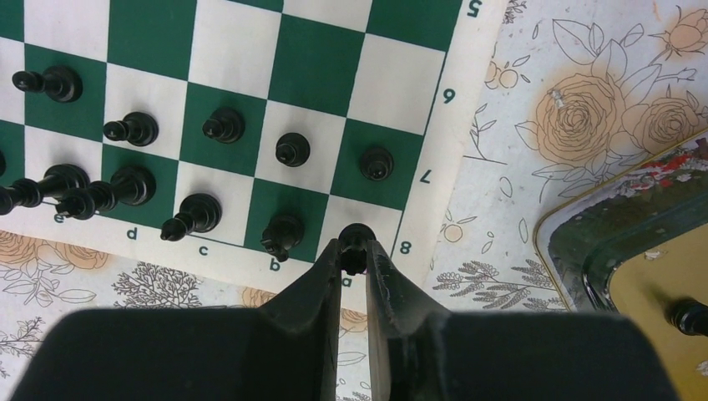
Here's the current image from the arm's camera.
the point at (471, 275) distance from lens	0.185 m.
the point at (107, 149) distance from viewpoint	0.172 m.
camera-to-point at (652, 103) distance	0.162 m.
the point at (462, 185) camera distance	0.173 m.
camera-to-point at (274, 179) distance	0.173 m.
